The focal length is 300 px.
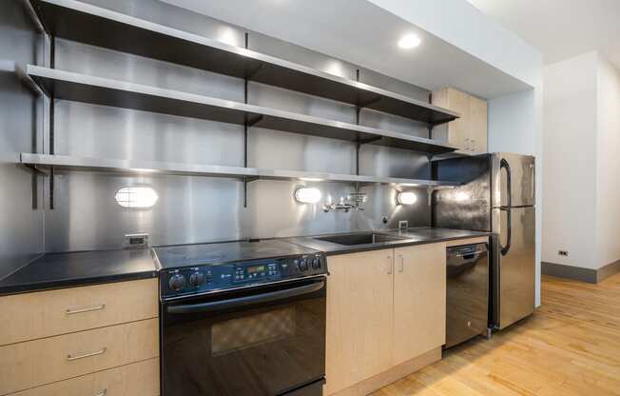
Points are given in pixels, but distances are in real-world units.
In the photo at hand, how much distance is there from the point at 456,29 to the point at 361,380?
257 cm

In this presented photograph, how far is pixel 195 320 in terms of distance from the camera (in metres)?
1.26

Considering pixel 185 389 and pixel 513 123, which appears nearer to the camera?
pixel 185 389

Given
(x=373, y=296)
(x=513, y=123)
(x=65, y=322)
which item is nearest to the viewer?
(x=65, y=322)

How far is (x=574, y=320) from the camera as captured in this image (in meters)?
2.95

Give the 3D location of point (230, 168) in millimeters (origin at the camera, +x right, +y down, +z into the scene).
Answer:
(-458, -167, 1705)

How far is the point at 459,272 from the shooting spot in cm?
235

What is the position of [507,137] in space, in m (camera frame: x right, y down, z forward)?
(2.18, -0.67, 3.27)

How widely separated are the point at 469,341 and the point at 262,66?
8.98 ft

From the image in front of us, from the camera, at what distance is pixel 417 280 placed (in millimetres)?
2080

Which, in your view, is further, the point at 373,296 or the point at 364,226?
the point at 364,226

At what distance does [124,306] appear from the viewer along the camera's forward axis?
1.17 metres

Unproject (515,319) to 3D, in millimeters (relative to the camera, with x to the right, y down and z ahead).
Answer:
(1917, 1129, 2756)

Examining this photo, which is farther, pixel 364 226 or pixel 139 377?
pixel 364 226

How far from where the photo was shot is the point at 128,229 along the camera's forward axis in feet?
5.68

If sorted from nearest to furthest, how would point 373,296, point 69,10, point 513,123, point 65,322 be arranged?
point 65,322 → point 69,10 → point 373,296 → point 513,123

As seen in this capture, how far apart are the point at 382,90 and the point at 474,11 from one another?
102 cm

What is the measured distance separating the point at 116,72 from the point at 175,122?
1.31ft

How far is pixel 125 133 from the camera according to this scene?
1740mm

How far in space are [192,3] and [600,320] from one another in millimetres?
4498

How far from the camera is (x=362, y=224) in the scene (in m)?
2.68

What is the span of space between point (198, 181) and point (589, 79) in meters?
5.31

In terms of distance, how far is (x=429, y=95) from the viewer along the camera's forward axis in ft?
10.4
